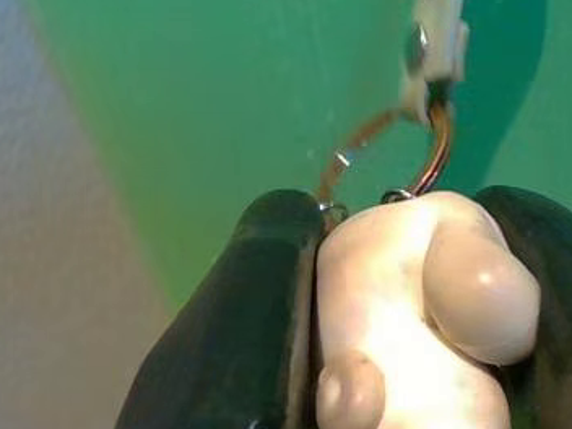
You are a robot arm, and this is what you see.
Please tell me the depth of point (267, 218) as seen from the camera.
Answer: 0.088 meters
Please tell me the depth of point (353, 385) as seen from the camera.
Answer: 0.070 meters
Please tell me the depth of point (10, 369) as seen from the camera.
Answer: 0.170 meters
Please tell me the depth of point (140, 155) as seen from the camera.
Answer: 0.133 meters
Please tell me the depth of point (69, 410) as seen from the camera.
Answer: 0.180 meters
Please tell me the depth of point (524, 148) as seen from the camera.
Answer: 0.146 meters
